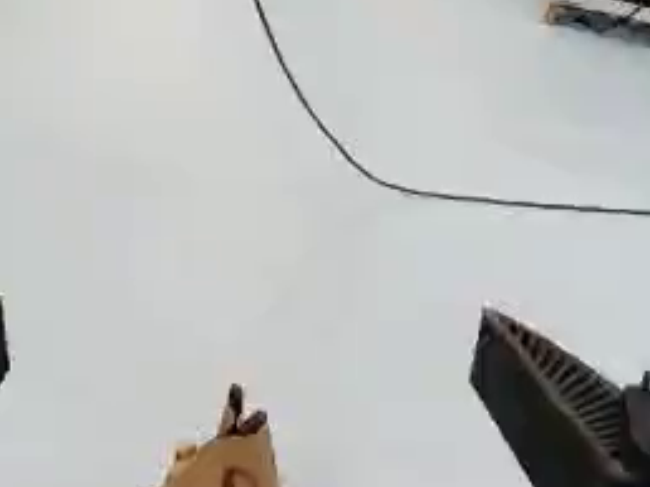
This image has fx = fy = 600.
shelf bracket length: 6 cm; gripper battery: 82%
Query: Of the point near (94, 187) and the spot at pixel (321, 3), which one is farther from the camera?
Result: spot at pixel (321, 3)
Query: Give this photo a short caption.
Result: Dark cable on a white surface
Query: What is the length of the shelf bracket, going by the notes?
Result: 6 cm
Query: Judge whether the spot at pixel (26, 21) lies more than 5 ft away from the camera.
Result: Yes.
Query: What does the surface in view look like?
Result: It is a plain, smooth, whitish surface that is mostly bare.
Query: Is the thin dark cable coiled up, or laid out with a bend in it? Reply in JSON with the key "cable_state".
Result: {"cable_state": "laid out with a bend"}
